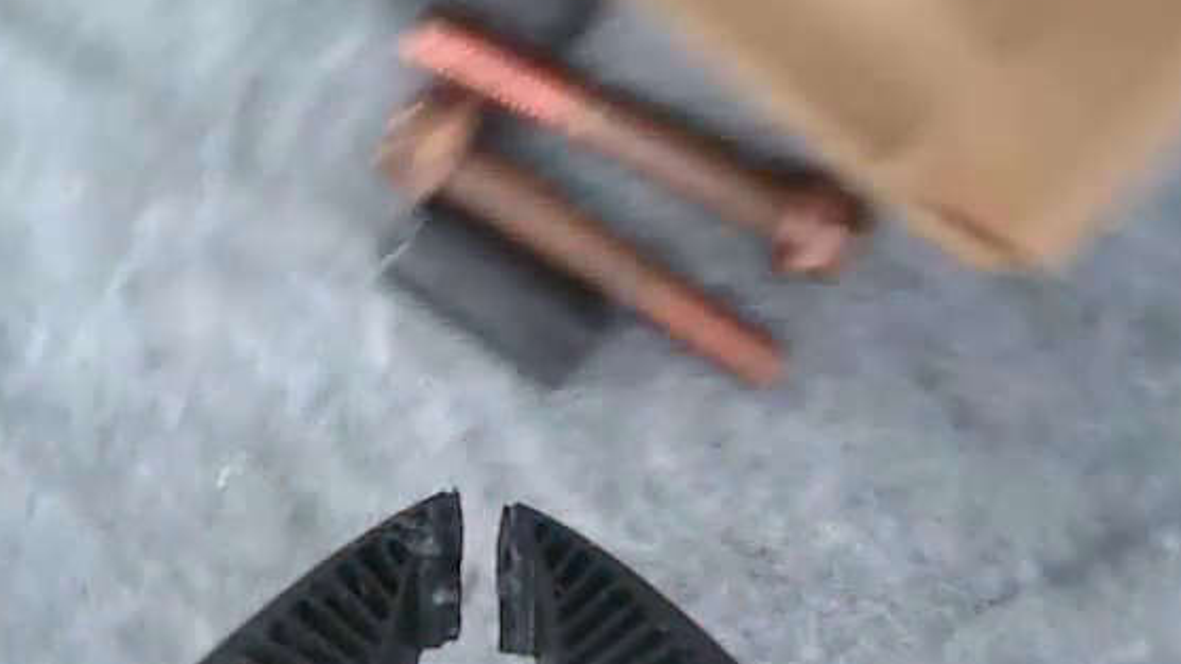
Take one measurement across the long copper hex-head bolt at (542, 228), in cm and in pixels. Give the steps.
True size ≈ 6.4 cm
Endpoints: (399, 113), (699, 353)
Size in pixels = √((699 − 399)² + (353 − 113)²) = 384 px
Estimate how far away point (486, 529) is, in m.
0.179
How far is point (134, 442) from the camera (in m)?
0.171
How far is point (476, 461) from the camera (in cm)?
17.4
